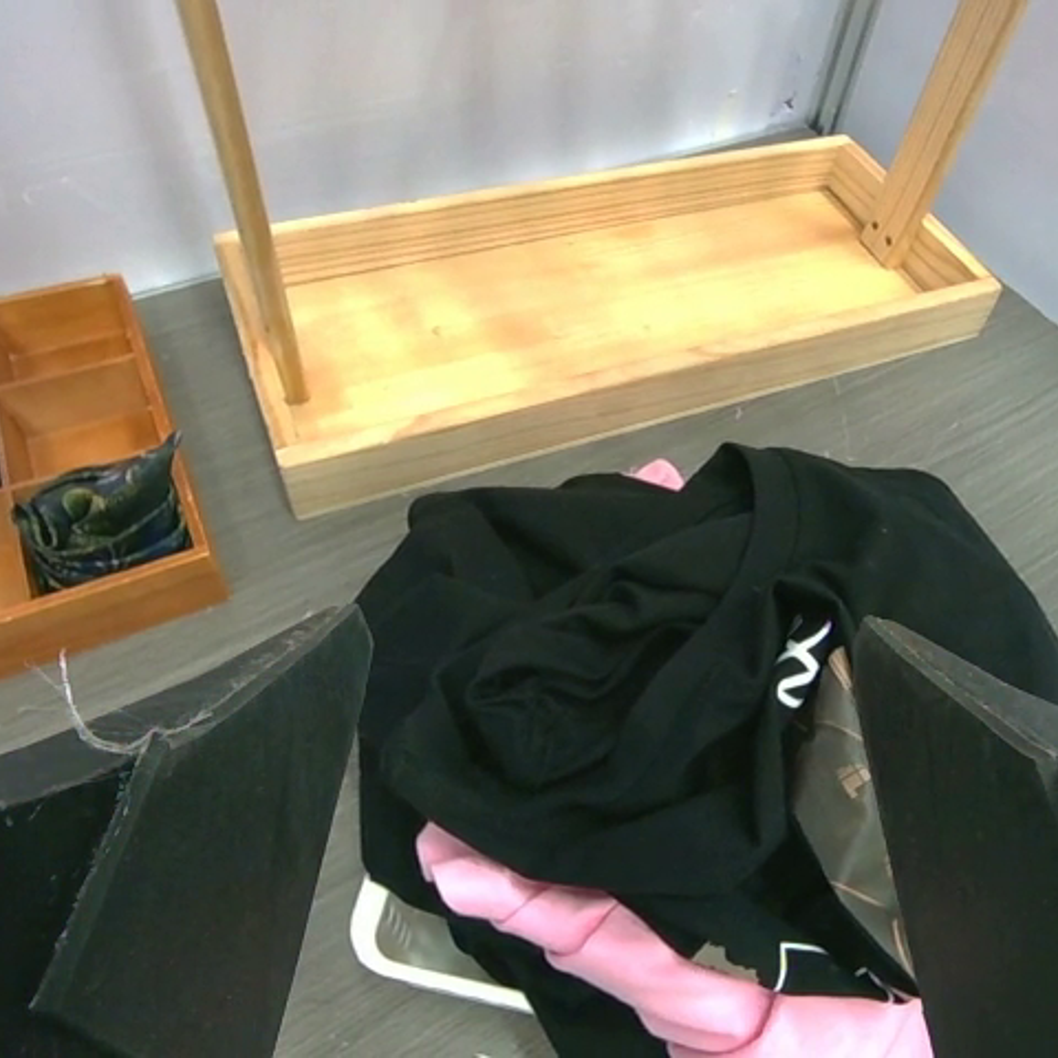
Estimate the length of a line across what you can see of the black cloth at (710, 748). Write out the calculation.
Actual size ≈ 18.1 cm
Opposite edges: (677, 946), (760, 450)
Apparent size = sqrt((760 - 677)^2 + (946 - 450)^2) = 503 px
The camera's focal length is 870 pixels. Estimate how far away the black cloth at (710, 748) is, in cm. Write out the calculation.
Depth = focal length * actual size / apparent size = 870 * 18.1 / 503 = 31.3 cm
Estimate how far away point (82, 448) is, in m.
0.554
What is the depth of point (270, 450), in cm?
57.7
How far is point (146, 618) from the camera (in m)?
0.483
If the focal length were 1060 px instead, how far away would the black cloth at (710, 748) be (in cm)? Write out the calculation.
Depth = focal length * actual size / apparent size = 1060 * 18.1 / 503 = 38.1 cm
